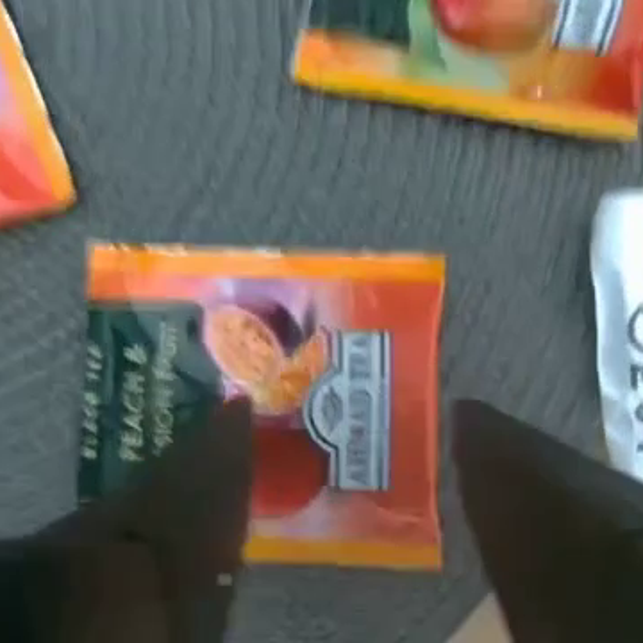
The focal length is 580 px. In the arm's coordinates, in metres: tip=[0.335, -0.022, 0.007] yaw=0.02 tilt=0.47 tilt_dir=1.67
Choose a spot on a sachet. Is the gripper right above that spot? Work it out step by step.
Sachet: at (265, 402)
Spot straight below the gripper: (357, 420)
Error right in the image ≈ -0.019 m
Error up in the image ≈ 0.003 m
Image right, in the arm's axes = (cos(yaw), sin(yaw)) = (cos(0.02), sin(0.02)) = (1.000, 0.020)
Image up, in the arm's axes = (-sin(yaw), cos(yaw)) = (-0.020, 1.000)
Move = error right · image right + error up · image up = -0.019 · (1.000, 0.020) + 0.003 · (-0.020, 1.000) = (-0.019, 0.003) m
Goal = tip + move = (0.335, -0.022) + (-0.019, 0.003) = (0.316, -0.019) m
Length of the move = √((-0.019)² + 0.003²) = 0.019 m
Lined up (within 0.02 m)? 0.019 < 0.02, so yes
